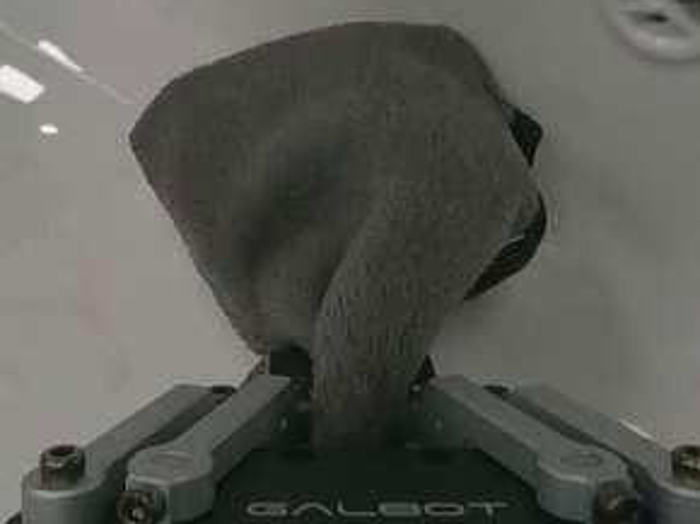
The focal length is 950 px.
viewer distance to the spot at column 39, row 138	12 in
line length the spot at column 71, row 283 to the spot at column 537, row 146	6 in
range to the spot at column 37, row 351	11 in
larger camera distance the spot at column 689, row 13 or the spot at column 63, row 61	the spot at column 63, row 61
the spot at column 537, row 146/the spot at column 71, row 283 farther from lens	the spot at column 71, row 283
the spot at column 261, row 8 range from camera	10 in
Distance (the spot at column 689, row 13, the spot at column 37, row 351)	8 in
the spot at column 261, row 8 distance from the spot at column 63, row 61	3 in
